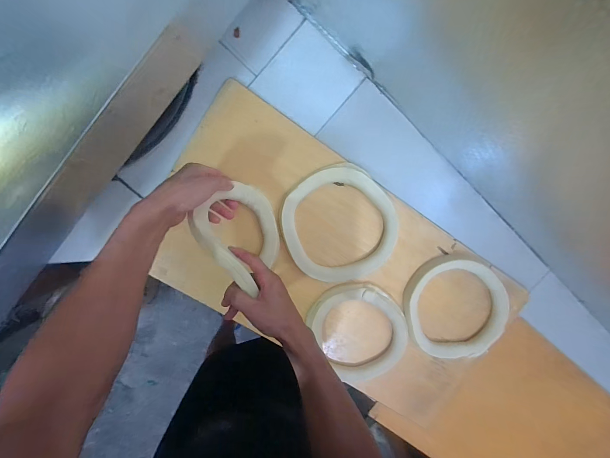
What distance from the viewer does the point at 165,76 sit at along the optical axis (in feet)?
1.165

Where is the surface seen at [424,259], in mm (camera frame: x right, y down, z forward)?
(268, 68, 594)

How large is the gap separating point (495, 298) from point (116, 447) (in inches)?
78.24

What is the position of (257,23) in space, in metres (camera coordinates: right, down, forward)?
(-0.089, -0.384, 0.493)

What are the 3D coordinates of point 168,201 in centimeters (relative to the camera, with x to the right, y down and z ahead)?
(-18.4, -3.7, 35.6)

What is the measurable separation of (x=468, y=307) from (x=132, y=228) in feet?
2.226

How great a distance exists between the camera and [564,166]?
0.529m

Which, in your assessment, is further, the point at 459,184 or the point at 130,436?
the point at 130,436

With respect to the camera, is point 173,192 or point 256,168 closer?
point 173,192

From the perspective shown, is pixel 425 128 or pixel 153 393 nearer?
pixel 425 128

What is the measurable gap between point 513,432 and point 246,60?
1.209 m

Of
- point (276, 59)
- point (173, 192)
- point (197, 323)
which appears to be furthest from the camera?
point (197, 323)

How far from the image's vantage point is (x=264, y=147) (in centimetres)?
51.9

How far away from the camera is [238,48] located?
0.496 m

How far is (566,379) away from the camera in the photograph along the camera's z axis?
67.5cm

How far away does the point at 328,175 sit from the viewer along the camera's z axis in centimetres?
52.6

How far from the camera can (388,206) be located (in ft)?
1.784

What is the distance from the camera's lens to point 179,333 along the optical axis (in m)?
1.400

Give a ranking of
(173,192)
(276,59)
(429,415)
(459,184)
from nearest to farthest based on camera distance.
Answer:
(173,192), (276,59), (459,184), (429,415)

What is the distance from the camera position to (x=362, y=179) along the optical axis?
53.1cm

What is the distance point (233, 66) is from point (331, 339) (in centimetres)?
59.7

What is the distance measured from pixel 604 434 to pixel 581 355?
271 mm

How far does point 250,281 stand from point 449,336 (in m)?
0.507
